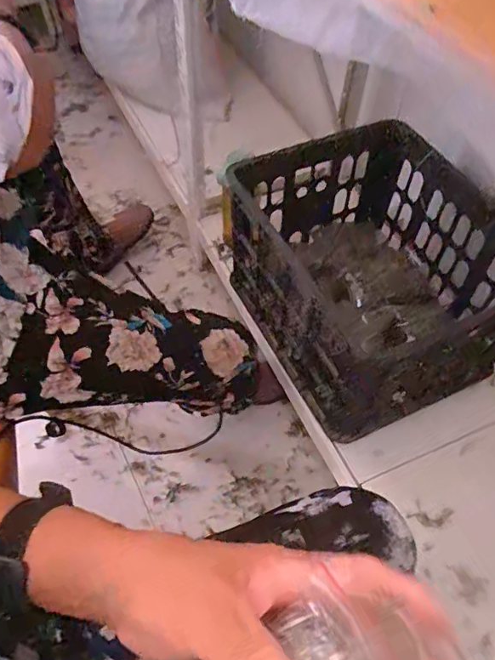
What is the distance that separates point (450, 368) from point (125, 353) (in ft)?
1.80

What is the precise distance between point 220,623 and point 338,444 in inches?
27.36

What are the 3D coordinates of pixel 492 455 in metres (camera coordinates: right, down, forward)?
(0.405, 0.209, 0.838)

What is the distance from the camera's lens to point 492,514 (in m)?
0.78

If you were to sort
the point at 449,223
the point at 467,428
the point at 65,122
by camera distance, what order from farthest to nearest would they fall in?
1. the point at 65,122
2. the point at 449,223
3. the point at 467,428

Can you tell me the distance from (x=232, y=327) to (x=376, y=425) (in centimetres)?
35.5

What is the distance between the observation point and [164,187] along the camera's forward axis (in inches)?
57.93

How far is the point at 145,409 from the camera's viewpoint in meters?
1.06

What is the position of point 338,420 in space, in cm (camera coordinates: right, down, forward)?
(15.6, 15.6, 87.0)

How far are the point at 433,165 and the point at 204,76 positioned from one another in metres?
0.60

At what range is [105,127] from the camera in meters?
1.65

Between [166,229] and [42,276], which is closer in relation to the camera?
[42,276]

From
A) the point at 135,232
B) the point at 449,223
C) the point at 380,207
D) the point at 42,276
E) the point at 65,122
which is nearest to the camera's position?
the point at 42,276

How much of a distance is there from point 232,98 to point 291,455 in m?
0.94

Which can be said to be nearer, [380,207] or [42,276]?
[42,276]

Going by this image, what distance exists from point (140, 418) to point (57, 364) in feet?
1.72

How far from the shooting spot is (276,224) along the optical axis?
105.2 centimetres

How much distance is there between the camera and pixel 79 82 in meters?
1.60

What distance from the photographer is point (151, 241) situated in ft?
4.42

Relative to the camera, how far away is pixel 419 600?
0.20 metres

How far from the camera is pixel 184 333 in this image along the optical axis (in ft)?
2.02

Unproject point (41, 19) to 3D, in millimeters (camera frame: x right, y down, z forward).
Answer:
(-501, -748, 1331)

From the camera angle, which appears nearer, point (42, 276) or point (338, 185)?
point (42, 276)
